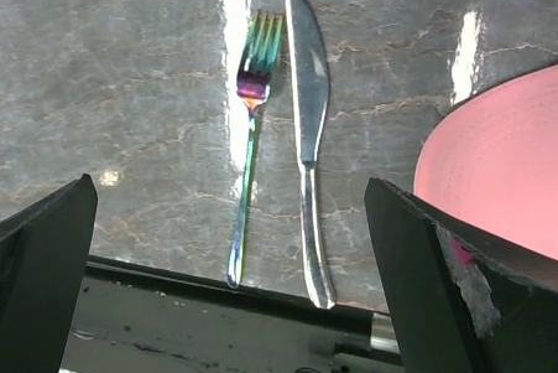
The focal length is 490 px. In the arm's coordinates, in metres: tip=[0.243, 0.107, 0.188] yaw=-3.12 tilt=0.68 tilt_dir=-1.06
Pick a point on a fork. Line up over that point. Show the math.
Fork: pixel (260, 52)
Going straight down, the gripper lands at: (331, 84)
Offset right in the picture ≈ -0.045 m
Offset up in the picture ≈ 0.019 m
Picture right, in the arm's axes = (cos(yaw), sin(yaw)) = (cos(-3.12), sin(-3.12)) = (-1.000, -0.022)
Picture up, in the arm's axes = (-sin(yaw), cos(yaw)) = (0.022, -1.000)
Move = offset right · picture right + offset up · picture up = -0.045 · (-1.000, -0.022) + 0.019 · (0.022, -1.000) = (0.045, -0.018) m
Target = tip + move = (0.243, 0.107) + (0.045, -0.018) = (0.288, 0.089) m
Length of the move = √(0.045² + (-0.018)²) = 0.048 m
Lined up to begin with (within 0.02 m)? 0.048 ≥ 0.02, so no
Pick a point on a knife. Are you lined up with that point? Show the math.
Knife: pixel (307, 50)
Going straight down, the gripper lands at: (331, 84)
Offset right in the picture ≈ -0.016 m
Offset up in the picture ≈ 0.021 m
Picture right, in the arm's axes = (cos(yaw), sin(yaw)) = (cos(-3.12), sin(-3.12)) = (-1.000, -0.022)
Picture up, in the arm's axes = (-sin(yaw), cos(yaw)) = (0.022, -1.000)
Move = offset right · picture right + offset up · picture up = -0.016 · (-1.000, -0.022) + 0.021 · (0.022, -1.000) = (0.016, -0.021) m
Target = tip + move = (0.243, 0.107) + (0.016, -0.021) = (0.259, 0.086) m
Length of the move = √(0.016² + (-0.021)²) = 0.026 m
Lined up (within 0.02 m)? 0.026 ≥ 0.02, so no
